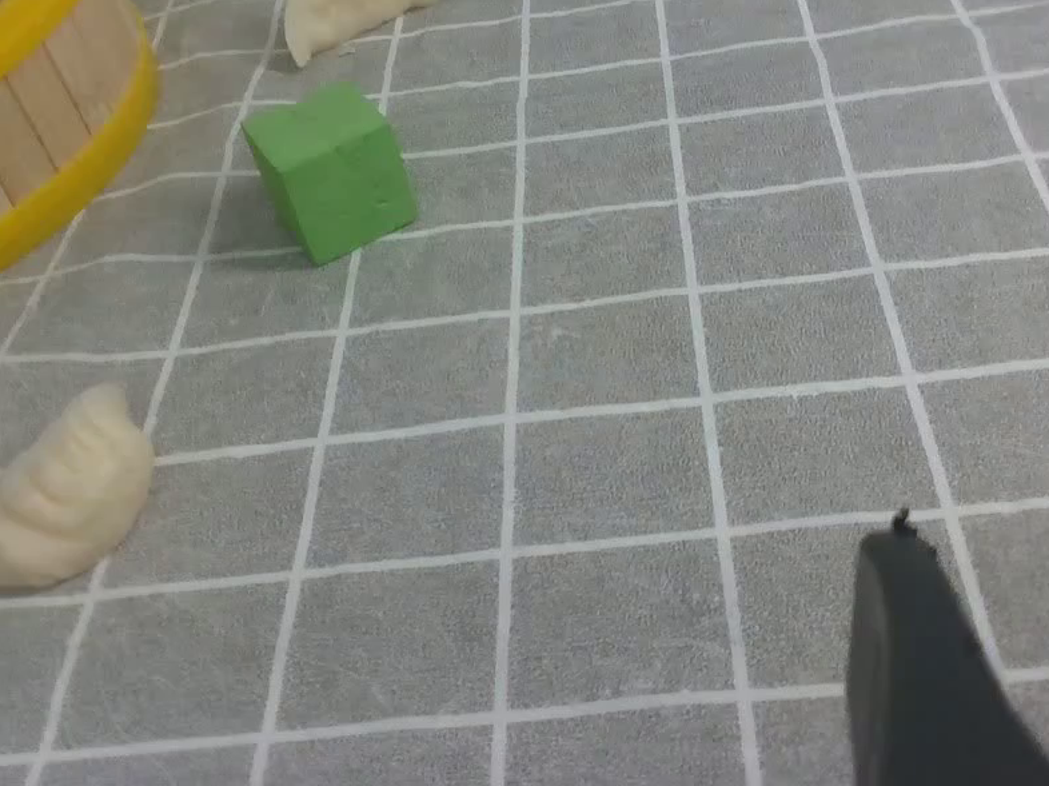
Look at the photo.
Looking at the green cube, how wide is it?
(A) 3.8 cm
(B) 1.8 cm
A
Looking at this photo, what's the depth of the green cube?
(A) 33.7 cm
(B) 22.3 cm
A
